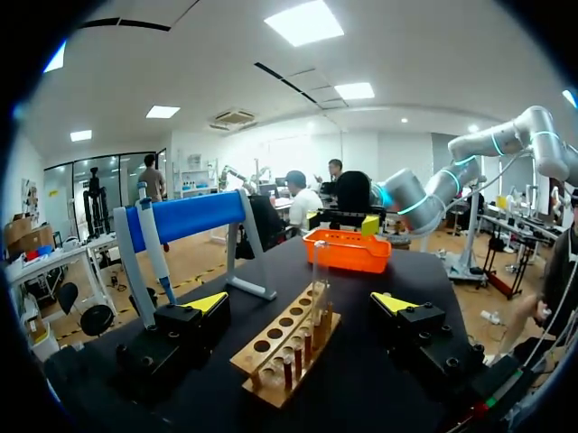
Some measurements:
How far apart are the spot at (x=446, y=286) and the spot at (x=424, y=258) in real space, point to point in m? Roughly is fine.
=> 0.2m
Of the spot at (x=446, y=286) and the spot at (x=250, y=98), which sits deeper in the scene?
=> the spot at (x=250, y=98)
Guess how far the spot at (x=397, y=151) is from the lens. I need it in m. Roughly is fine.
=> 4.4m
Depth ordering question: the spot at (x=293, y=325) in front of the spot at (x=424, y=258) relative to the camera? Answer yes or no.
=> yes
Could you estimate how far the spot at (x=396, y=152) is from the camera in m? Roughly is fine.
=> 4.4m
